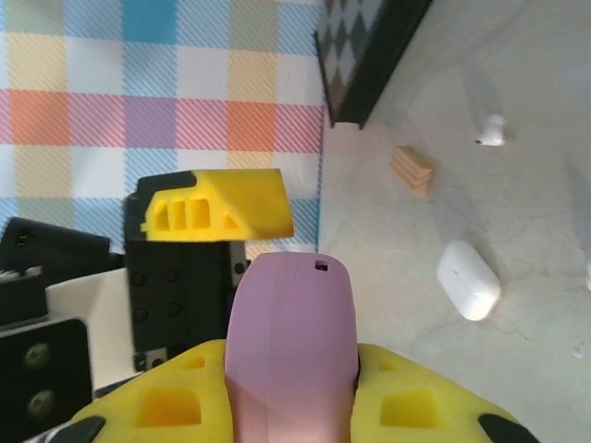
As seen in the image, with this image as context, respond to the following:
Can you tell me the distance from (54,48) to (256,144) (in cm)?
36.3

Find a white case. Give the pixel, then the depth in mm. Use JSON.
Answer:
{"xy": [468, 279], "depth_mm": 309}

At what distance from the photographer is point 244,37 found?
0.711 m

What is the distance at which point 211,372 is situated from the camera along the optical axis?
77 millimetres

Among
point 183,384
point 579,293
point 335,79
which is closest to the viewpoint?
point 183,384

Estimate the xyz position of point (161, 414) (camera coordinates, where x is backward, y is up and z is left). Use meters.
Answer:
(-0.066, -0.031, 0.022)

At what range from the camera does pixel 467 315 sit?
0.317m

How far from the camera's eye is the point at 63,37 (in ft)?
2.114

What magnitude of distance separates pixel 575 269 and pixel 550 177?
0.058 metres

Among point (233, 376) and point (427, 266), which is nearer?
point (233, 376)

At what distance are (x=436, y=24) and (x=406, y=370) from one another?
0.382 m

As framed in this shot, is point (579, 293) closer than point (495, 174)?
Yes

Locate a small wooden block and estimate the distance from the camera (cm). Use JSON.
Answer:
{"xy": [413, 168], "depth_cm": 39.8}

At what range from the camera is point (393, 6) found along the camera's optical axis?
15.24 inches

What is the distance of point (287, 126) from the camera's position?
0.758 meters

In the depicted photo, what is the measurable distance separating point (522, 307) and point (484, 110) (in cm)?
14.8

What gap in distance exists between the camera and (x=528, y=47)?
0.905 ft

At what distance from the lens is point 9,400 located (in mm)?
143

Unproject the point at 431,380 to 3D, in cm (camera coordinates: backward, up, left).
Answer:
(-7.3, -2.8, -2.4)
